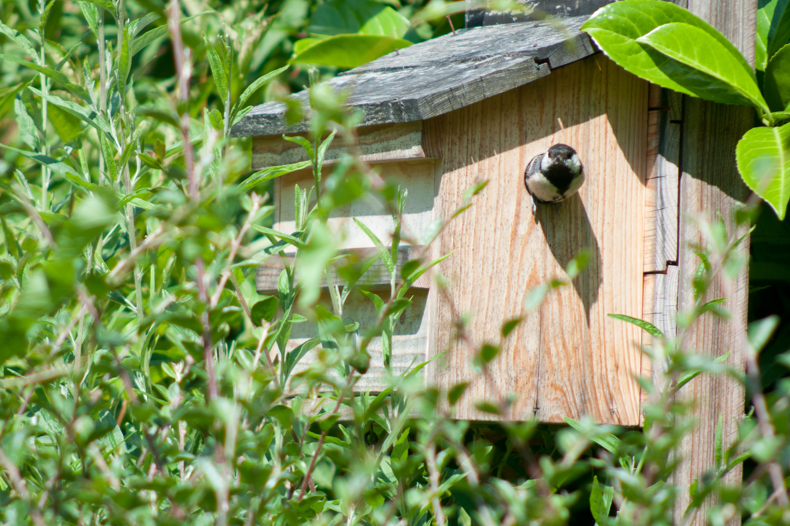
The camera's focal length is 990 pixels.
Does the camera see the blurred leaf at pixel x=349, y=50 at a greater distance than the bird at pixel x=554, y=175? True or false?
true
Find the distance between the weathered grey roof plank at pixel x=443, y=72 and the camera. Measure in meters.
Maybe 0.741 meters.
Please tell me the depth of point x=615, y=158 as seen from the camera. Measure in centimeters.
73.5 centimeters or so.
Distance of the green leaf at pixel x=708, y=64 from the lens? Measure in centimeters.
About 67.8 centimeters.
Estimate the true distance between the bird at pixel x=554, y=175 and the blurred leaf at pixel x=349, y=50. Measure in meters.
I get 0.301 meters.
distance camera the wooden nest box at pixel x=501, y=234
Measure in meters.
0.734 meters or so.
